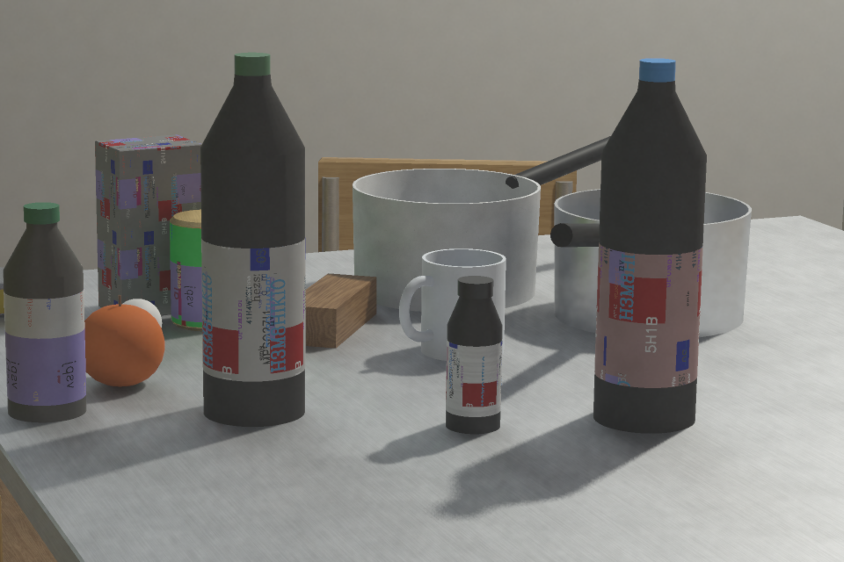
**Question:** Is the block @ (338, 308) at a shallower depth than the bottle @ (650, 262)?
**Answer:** no

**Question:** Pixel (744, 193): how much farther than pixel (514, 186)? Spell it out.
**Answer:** two hundred fifteen centimetres

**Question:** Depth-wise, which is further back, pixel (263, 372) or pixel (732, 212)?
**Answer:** pixel (732, 212)

